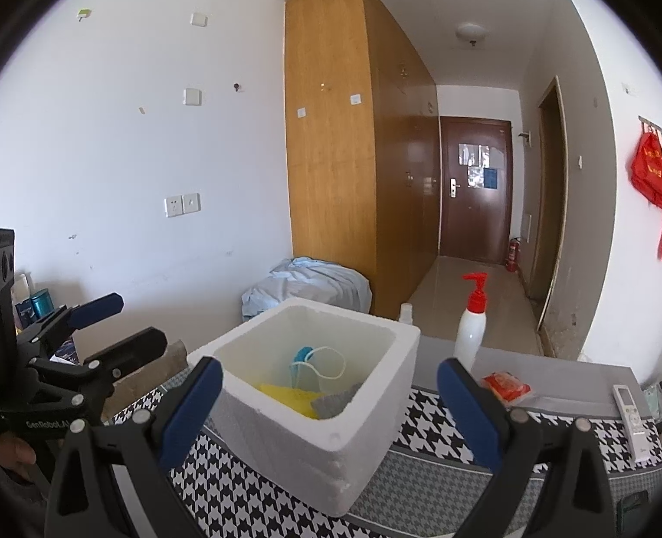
3D dist the foam box near (364, 440) to point (250, 219): 138.6 centimeters
the foam box near (364, 440) range from camera: 16.4 centimeters
point (152, 337) depth: 12.1 centimeters
point (224, 489) camera range: 21.4 centimeters
point (240, 369) distance from lens: 26.3 centimeters
